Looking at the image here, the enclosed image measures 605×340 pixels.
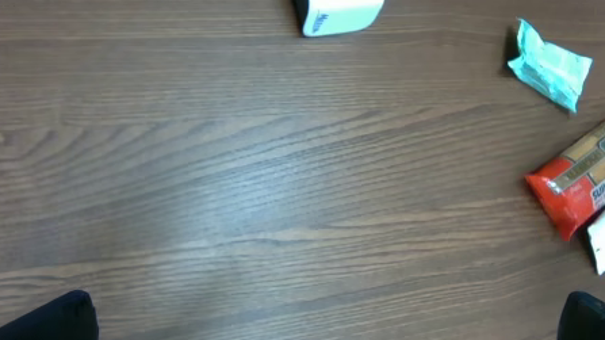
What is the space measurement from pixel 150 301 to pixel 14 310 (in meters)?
0.109

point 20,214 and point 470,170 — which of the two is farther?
point 470,170

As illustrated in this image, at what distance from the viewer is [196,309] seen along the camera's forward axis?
417mm

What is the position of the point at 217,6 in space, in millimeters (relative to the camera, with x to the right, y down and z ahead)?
(-92, -178, 478)

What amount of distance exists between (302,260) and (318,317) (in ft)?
0.193

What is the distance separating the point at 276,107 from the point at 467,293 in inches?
11.76

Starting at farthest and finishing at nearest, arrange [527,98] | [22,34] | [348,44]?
[527,98] → [348,44] → [22,34]

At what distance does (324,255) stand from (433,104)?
227mm

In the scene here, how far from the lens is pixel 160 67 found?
45.0cm

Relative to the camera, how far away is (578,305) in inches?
3.26

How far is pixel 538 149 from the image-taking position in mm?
556

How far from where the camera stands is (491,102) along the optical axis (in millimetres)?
550

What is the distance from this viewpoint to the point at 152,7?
0.459 meters

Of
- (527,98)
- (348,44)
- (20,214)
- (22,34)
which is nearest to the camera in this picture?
(20,214)

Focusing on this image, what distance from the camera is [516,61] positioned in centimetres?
53.7

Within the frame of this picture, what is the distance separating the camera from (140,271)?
0.411 metres

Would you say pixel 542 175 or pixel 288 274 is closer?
pixel 288 274

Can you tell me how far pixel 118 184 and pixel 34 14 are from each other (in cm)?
18.5

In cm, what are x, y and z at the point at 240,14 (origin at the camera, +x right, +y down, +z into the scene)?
(-6.8, -17.1, 48.2)

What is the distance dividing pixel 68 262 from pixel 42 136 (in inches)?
4.63

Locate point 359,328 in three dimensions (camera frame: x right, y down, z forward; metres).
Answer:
(0.059, 0.163, 0.453)

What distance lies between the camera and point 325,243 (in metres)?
0.461

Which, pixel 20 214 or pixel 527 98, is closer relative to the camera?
pixel 20 214
